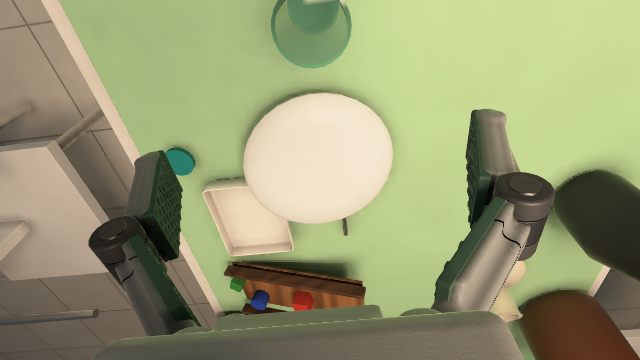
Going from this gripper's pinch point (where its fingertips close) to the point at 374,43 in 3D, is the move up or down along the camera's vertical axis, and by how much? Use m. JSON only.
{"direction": "up", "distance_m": 0.186}

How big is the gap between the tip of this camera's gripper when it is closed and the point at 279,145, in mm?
384

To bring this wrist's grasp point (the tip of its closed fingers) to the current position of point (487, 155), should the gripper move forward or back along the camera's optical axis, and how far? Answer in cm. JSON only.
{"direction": "back", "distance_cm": 4.2}

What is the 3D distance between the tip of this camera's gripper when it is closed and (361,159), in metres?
0.42

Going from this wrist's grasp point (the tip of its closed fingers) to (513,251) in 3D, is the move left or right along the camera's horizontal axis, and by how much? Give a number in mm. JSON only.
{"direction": "right", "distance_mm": 55}

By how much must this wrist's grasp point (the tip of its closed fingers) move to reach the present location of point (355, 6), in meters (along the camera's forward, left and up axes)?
(0.299, -0.051, 0.224)

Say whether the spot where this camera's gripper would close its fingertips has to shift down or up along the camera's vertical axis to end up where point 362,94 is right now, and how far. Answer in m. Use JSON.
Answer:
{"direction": "up", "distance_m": 0.123}

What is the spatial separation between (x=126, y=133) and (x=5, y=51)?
1.10 m

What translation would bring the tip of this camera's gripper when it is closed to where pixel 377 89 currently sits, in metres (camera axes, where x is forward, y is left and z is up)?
(0.369, -0.093, 0.130)

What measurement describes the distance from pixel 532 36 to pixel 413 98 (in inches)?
7.16

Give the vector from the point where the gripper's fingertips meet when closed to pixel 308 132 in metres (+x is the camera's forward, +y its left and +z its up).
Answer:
(0.370, 0.016, 0.062)

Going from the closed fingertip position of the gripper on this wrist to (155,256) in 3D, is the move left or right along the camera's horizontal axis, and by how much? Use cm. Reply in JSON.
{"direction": "left", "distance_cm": 5.3}

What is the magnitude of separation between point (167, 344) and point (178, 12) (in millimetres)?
506

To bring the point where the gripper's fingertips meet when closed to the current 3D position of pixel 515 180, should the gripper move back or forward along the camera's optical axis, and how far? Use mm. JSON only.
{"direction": "back", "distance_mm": 56}

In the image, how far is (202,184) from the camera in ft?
2.09

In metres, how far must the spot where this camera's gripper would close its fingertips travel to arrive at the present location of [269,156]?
0.39

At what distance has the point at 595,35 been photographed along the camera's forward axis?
1.573 feet

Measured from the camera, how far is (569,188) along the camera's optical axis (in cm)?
61.5

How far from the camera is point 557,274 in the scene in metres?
0.80

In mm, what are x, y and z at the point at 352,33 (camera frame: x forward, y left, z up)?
(477, -47, 210)
